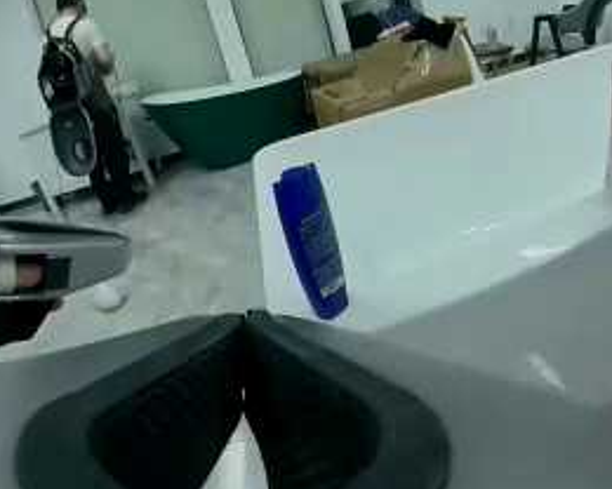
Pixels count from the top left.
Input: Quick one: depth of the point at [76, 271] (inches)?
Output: 7.2 in
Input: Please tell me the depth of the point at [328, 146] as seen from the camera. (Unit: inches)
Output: 38.7 in
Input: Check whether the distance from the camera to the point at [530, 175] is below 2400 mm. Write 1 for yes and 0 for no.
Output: 1
